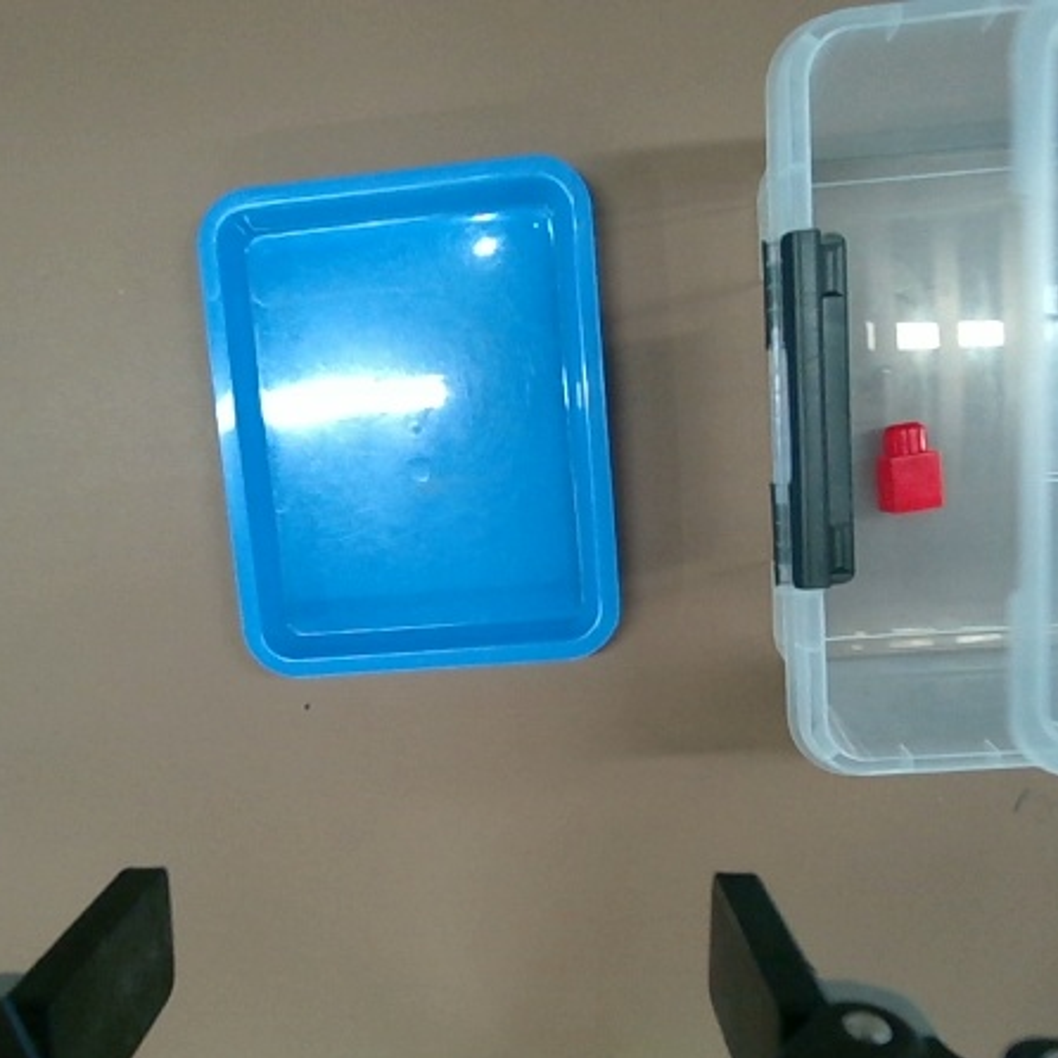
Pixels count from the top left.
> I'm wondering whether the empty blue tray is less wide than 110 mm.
no
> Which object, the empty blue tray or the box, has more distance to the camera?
empty blue tray
